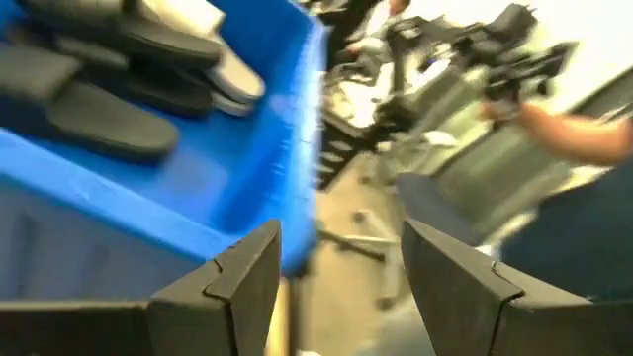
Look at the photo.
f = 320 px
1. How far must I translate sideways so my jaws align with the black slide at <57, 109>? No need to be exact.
29 cm to the left
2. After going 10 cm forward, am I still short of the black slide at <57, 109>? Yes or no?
yes
